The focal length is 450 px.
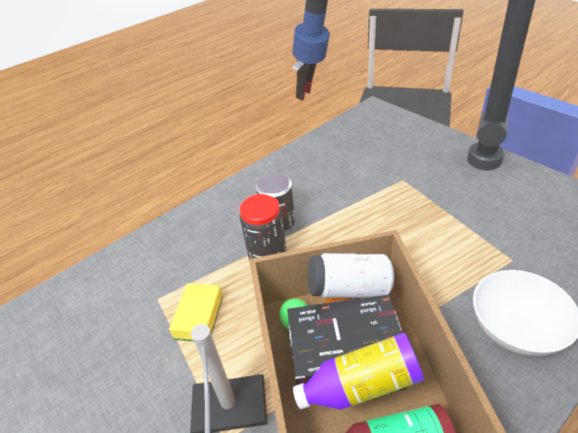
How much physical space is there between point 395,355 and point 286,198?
17.00 inches

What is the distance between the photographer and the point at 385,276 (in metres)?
0.71

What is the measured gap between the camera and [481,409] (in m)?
0.55

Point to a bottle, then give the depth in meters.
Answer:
(361, 375), 0.565 meters

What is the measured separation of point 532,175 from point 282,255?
0.66 metres

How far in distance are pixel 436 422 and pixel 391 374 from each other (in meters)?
0.10

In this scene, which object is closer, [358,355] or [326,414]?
[358,355]

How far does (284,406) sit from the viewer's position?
68.5 centimetres

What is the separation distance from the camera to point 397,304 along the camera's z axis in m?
0.80

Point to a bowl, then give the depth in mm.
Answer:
[526, 313], 768 mm

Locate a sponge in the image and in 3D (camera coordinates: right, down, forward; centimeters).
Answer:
(196, 309), at (-16.4, 16.6, 79.3)

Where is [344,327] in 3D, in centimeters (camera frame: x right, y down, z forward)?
(8.4, 16.9, 67.9)

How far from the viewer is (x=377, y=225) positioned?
95.7cm

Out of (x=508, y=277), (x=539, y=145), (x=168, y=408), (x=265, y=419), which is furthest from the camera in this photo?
(x=539, y=145)

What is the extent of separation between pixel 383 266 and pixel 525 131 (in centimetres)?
186.9

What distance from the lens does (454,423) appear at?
646 mm

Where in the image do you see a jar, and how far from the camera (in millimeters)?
(262,225), 804 millimeters

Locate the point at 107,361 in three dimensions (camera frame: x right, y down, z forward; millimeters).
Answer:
(-314, 251, 775)

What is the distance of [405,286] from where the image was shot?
0.76m

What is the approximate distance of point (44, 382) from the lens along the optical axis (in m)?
0.76

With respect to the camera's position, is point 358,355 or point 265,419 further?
point 265,419
